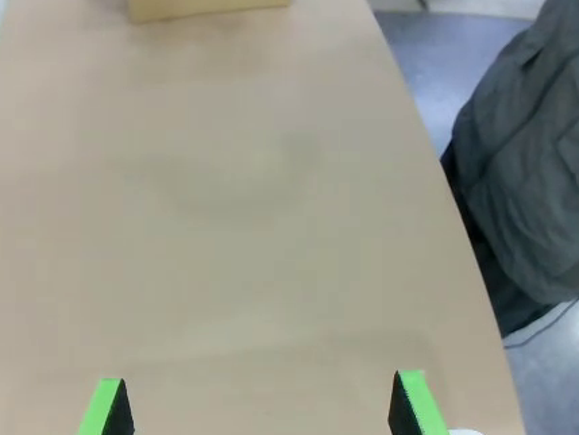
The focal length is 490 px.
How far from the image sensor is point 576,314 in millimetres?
1520

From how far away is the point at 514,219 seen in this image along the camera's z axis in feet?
2.046

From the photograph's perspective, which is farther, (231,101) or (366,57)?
(366,57)

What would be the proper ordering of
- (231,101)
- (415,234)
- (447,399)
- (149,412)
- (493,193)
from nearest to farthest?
(149,412) < (447,399) < (415,234) < (231,101) < (493,193)

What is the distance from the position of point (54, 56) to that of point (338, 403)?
604mm

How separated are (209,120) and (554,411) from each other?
1.426m

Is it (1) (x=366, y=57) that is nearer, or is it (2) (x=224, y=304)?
(2) (x=224, y=304)

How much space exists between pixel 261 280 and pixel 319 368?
0.108 m

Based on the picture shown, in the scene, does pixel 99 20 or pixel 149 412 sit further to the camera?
pixel 99 20

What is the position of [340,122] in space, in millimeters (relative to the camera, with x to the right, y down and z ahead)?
(65, -120, 611)

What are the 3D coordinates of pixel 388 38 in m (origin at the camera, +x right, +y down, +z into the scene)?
(0.446, -0.798, 2.070)

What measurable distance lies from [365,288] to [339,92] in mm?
271

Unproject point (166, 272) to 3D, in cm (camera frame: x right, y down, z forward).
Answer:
(-12.7, 5.6, 49.6)

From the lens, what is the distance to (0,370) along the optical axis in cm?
42.6

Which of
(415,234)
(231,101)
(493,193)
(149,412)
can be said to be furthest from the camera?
(493,193)

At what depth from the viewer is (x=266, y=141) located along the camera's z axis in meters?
0.586

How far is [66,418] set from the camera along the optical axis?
41.3 centimetres

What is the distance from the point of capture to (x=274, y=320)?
48.2 cm

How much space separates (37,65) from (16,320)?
387 millimetres

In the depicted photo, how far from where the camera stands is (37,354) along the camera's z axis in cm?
44.0

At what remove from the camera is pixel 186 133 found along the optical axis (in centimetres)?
58.4

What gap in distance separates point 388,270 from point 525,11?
2.522 metres

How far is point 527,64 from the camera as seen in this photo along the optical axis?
573 mm
